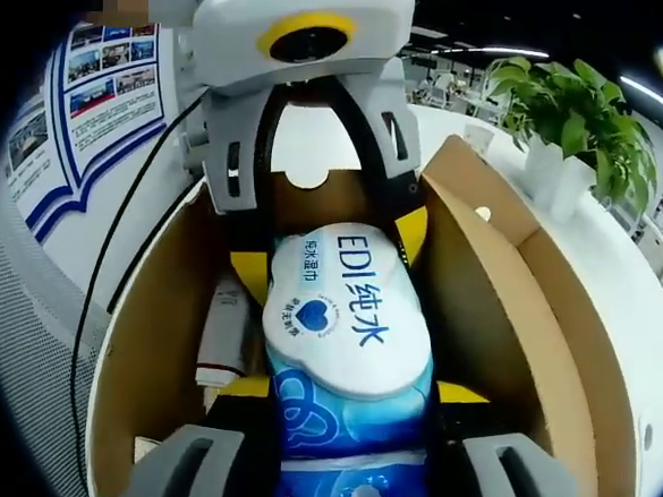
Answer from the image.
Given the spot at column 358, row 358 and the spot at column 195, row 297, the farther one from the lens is the spot at column 195, row 297.
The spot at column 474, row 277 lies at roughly 4 in from the camera.
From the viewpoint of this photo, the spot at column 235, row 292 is 6 in away.
